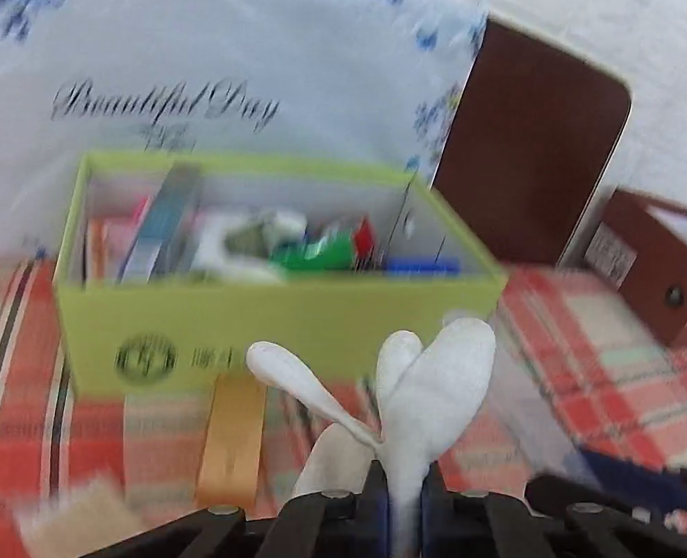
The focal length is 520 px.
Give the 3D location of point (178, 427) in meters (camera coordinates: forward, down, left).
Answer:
(0.285, 0.084, 0.099)

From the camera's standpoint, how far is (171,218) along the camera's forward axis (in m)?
0.310

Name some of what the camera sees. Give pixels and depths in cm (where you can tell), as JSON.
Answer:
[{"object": "white glove", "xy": [435, 390]}, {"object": "gold box", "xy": [230, 445], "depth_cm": 25.9}, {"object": "green box", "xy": [279, 320], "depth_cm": 29.1}]

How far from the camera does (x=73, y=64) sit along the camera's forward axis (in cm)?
30.9

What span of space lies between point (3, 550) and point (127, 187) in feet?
0.872

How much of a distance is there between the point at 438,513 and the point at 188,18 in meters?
0.350

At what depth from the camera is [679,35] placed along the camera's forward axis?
45.6 cm

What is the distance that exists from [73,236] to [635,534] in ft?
0.976

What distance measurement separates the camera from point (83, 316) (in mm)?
243

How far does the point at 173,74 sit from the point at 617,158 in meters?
0.494

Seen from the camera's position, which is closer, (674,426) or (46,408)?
(46,408)

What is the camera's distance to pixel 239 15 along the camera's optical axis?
0.331m

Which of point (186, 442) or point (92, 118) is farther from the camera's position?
point (92, 118)

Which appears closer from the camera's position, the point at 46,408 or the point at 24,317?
the point at 46,408

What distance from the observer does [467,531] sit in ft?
0.292

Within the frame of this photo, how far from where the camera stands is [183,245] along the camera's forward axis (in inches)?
12.61

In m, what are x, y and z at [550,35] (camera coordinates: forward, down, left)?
(0.429, -0.241, -0.189)

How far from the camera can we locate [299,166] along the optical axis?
1.339 feet
